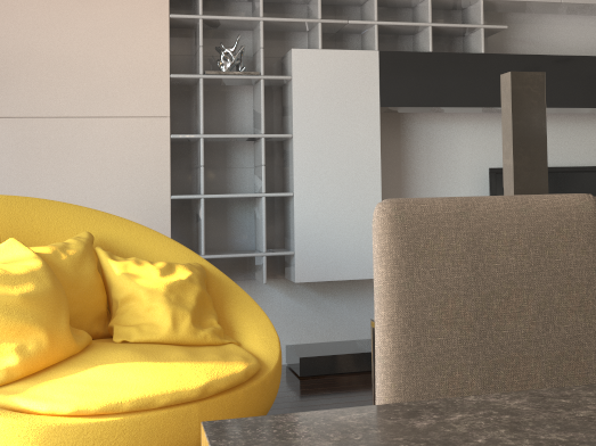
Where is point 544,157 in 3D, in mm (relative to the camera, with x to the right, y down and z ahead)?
(612, -161, 2453)

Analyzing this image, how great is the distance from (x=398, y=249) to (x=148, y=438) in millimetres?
2008

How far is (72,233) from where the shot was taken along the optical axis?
421 centimetres

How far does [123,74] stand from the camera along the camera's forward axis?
5399 millimetres

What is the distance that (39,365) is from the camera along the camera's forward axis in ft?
11.1

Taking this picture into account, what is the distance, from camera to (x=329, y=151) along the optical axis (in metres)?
5.58

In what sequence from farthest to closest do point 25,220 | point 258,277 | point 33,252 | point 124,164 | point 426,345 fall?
point 258,277, point 124,164, point 25,220, point 33,252, point 426,345

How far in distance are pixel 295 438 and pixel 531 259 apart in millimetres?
651

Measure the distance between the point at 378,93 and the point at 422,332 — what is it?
431 cm

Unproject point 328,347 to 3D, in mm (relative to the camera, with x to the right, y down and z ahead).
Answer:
(180, 698, 5779)

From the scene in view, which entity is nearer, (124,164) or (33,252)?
(33,252)

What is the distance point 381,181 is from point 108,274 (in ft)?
6.81

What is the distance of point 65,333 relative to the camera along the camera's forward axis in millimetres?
3491

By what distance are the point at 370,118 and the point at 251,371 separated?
91.3 inches

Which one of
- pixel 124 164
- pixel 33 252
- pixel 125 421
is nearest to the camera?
pixel 125 421

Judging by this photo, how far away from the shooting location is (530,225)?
1.46 meters

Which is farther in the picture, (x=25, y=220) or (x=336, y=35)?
(x=336, y=35)

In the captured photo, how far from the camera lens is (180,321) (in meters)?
3.84

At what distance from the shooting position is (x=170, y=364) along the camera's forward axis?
3.52 meters

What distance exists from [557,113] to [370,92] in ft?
4.50

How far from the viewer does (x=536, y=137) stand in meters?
2.45

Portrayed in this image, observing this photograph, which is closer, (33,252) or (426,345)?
(426,345)

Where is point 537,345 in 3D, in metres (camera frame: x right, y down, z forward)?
(0.34, 0.18, 1.43)
